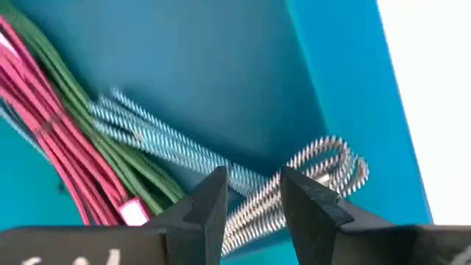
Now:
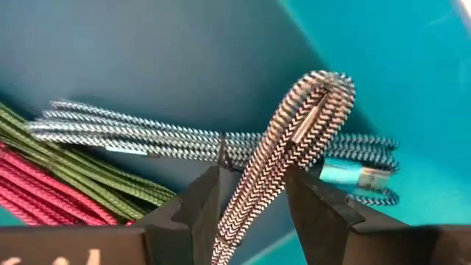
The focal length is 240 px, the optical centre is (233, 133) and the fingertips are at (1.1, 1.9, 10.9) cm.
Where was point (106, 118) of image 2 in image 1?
[146, 121]
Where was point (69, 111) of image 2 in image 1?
[120, 105]
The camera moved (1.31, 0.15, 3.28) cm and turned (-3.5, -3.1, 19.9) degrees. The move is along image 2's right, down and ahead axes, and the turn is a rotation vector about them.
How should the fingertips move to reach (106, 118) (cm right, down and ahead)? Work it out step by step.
Match in image 1: (146, 121)
Lens distortion: small
Without the rotation = (146, 121) rotated by (3.5, 3.1, -19.9) degrees = (159, 135)
Parallax in x = 159 - 106 = 53 px
Pixels from centre = 159 - 233 = -74 px
Depth = (focal length · move right - pixels from centre · move ahead) / parallax = (240 · 1.31 - (-74) · 3.28) / 53 = (314.4 - (-242.72)) / 53 = 557.12 / 53 = 10.5 cm
Right of the camera = (x - centre x) · depth / focal length = (106 - 233) · 10.5 / 240 = -5.6 cm
Down from the camera = (y - centre y) · depth / focal length = (118 - 133) · 10.5 / 240 = -0.7 cm
Offset = (right, down, depth) - fingertips = (-5.6, -0.7, 10.5) - (1.1, 1.9, 10.9) = (-6.7, -2.6, -0.4) cm
Between the fingers? no
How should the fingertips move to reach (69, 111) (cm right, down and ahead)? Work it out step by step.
Match in image 1: (120, 105)
Lens distortion: small
Without the rotation = (120, 105) rotated by (3.5, 3.1, -19.9) degrees = (130, 128)
Parallax in x = 130 - 69 = 61 px
Pixels from centre = 130 - 233 = -103 px
Depth = (focal length · move right - pixels from centre · move ahead) / parallax = (240 · 1.31 - (-103) · 3.28) / 61 = (314.4 - (-337.84)) / 61 = 652.24 / 61 = 10.7 cm
Right of the camera = (x - centre x) · depth / focal length = (69 - 233) · 10.7 / 240 = -7.3 cm
Down from the camera = (y - centre y) · depth / focal length = (111 - 133) · 10.7 / 240 = -1.0 cm
Offset = (right, down, depth) - fingertips = (-7.3, -1.0, 10.7) - (1.1, 1.9, 10.9) = (-8.4, -2.9, -0.2) cm
Between the fingers? no
